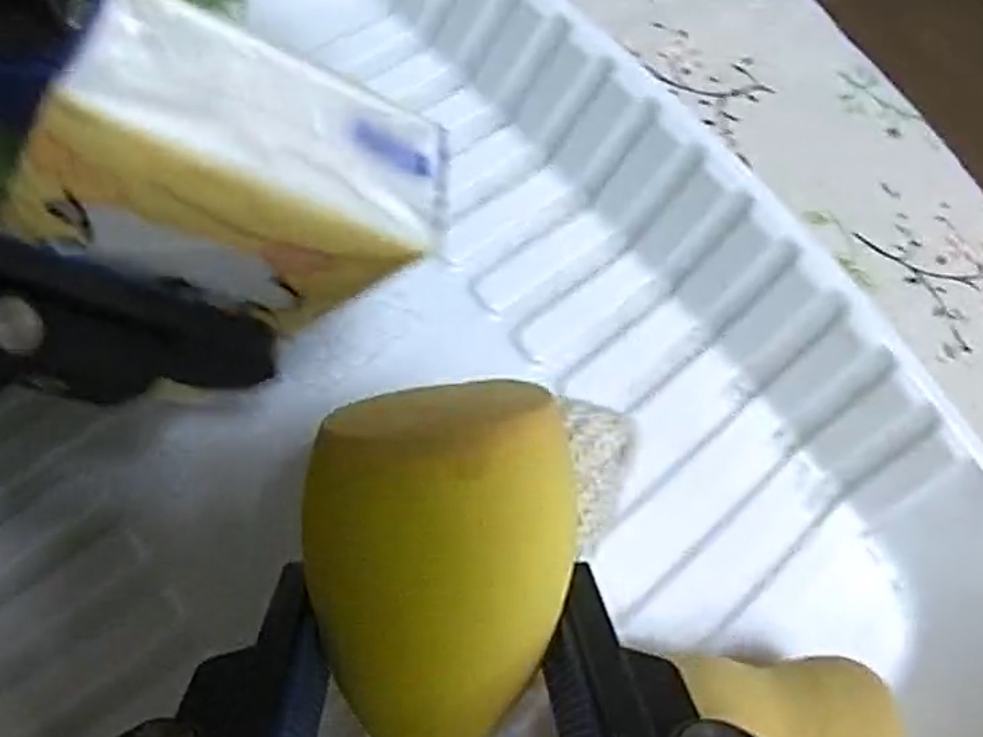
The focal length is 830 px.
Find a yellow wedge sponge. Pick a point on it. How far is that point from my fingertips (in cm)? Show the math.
Where the fingertips would meet: pixel (439, 608), depth ≈ 12.9 cm
Yellow wedge sponge: pixel (441, 506), depth ≈ 10.2 cm
Forward = object depth − fingertip depth = 10.2 − 12.9 = -2.7 cm
Right of the fingertips ≈ 0.0 cm
Down from the fingertips ≈ -2.1 cm
Total distance = √(forward² + right² + down²) = √((-2.7)² + 0.0² + (-2.1)²) = 3.4 cm
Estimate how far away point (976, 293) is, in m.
0.20
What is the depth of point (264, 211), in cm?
9.4
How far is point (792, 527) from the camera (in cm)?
16.4
